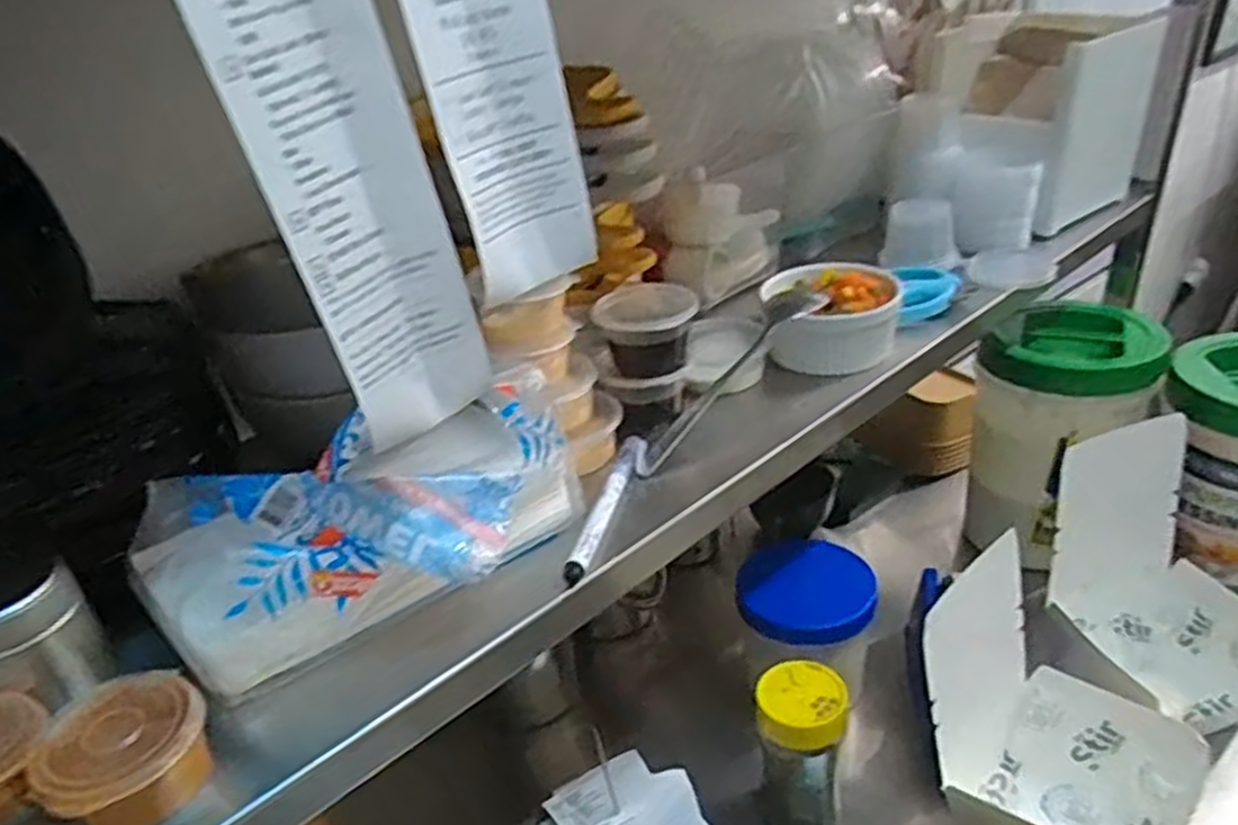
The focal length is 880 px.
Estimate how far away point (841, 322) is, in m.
0.616
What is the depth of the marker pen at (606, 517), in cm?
51.2
